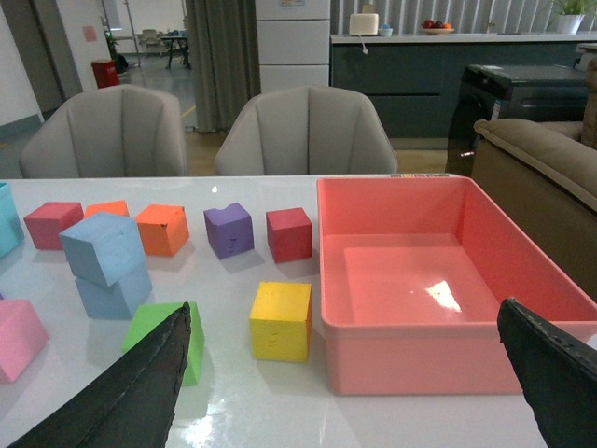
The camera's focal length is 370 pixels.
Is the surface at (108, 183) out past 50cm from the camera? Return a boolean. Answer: true
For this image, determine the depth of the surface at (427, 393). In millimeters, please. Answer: approximately 367mm
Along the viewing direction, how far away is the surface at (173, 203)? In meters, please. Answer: approximately 0.76m
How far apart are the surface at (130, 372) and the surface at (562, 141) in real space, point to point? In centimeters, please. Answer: approximately 144cm
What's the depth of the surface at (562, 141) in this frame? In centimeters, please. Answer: approximately 118cm
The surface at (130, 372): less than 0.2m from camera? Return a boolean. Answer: true
